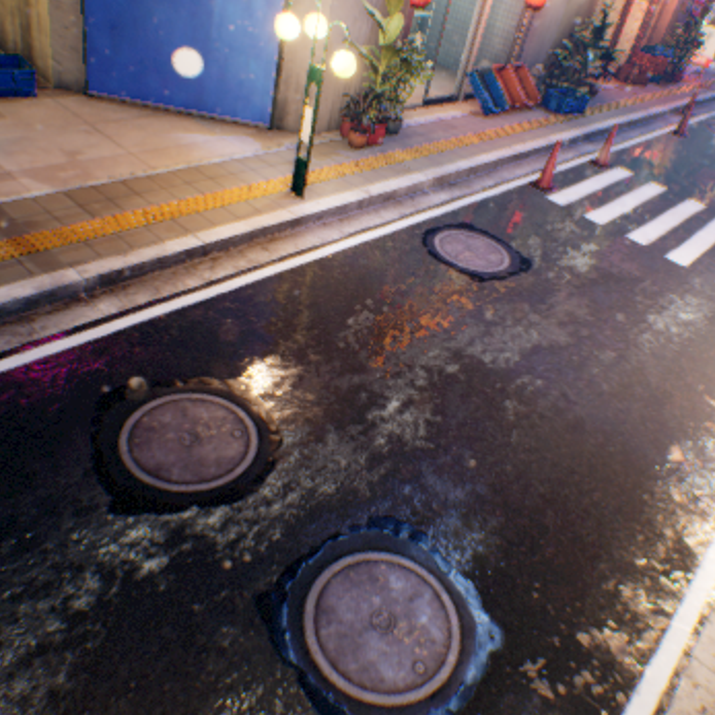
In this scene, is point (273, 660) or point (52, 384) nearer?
point (273, 660)

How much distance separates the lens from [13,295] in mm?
5990

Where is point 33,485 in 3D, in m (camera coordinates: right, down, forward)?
(-2.23, 0.87, 4.79)

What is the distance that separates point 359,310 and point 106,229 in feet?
9.24

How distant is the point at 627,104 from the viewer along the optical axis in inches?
651

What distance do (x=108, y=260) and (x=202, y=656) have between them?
4.07 m

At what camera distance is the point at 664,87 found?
1926cm

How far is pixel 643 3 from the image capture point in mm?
18496

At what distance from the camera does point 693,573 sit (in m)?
5.23

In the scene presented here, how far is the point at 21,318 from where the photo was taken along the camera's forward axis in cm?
607

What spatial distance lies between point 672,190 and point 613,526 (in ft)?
30.8

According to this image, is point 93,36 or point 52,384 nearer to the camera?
point 52,384

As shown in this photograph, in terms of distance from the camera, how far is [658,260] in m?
9.76

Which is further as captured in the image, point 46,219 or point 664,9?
point 664,9

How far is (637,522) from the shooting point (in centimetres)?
554

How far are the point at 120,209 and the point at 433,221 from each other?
4169 mm

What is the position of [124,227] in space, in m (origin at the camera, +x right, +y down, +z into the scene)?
(-2.48, -1.42, 7.18)

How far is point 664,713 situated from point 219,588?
299cm

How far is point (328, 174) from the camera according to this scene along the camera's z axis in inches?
366

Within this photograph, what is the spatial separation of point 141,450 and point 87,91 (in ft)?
22.2

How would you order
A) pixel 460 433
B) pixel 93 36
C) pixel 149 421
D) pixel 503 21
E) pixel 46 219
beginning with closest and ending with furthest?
pixel 149 421 < pixel 460 433 < pixel 46 219 < pixel 93 36 < pixel 503 21

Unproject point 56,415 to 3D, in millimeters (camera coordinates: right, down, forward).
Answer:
(-2322, 430, 5314)

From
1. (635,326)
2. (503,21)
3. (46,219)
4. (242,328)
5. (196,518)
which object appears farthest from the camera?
(503,21)
